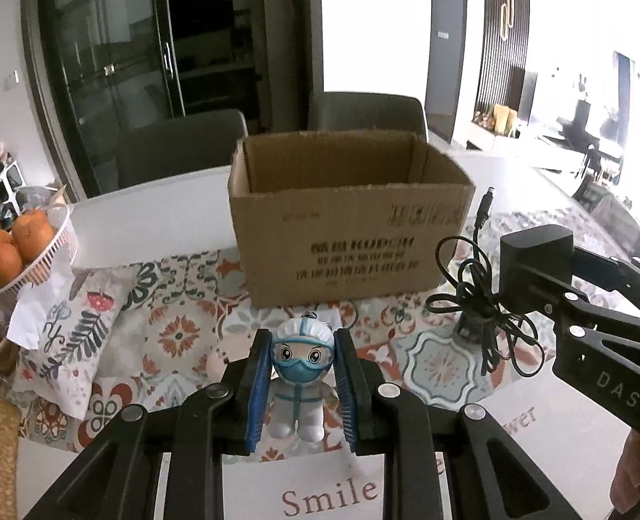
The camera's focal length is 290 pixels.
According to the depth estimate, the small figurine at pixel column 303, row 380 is ten centimetres from the camera.
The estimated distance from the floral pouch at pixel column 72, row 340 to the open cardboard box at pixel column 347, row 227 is thirty-two centimetres.
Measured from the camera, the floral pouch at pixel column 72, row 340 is twenty-two centimetres away.
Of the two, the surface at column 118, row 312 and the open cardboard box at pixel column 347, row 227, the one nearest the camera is the open cardboard box at pixel column 347, row 227.
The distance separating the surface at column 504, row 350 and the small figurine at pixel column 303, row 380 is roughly thirty centimetres.
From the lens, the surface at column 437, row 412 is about seven centimetres away.
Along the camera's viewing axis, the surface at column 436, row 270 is thirty-two centimetres out.
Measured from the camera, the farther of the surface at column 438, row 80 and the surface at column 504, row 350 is the surface at column 438, row 80.
